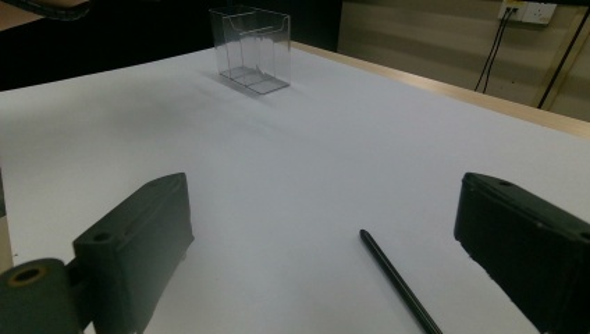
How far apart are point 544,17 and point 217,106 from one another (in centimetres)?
133.6

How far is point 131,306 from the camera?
64mm

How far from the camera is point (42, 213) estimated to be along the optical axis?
0.26 metres

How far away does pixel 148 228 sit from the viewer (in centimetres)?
7.0

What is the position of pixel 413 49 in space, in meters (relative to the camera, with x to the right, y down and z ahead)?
(0.579, -0.570, 1.448)

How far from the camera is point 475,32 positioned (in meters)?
1.27

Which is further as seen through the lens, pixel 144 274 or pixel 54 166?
pixel 54 166

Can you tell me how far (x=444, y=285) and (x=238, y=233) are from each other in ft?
0.49

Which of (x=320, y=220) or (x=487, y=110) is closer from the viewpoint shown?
(x=320, y=220)

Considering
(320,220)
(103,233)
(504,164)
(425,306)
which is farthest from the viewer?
(504,164)

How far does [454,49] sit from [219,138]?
1372 millimetres

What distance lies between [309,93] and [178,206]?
0.38 m

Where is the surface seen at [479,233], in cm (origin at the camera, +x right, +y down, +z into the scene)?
(4.9, 1.7, 8.0)

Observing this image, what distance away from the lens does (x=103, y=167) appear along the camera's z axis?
307 millimetres

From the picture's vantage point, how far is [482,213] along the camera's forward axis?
0.08m

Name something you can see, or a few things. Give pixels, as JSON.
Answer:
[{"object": "clear holder", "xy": [252, 49]}]

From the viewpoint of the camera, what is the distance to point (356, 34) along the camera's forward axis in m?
1.59

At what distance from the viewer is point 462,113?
1.273ft
